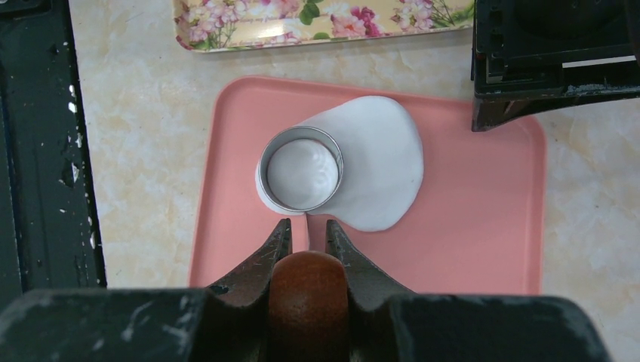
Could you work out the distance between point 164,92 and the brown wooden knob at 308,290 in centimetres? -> Approximately 29 centimetres
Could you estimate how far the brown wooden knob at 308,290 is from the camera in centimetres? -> Approximately 8 centimetres
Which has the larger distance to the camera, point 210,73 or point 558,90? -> Point 210,73
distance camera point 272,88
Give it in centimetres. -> Approximately 31 centimetres
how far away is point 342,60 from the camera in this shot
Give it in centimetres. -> Approximately 31 centimetres
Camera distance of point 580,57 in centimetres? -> Approximately 19 centimetres
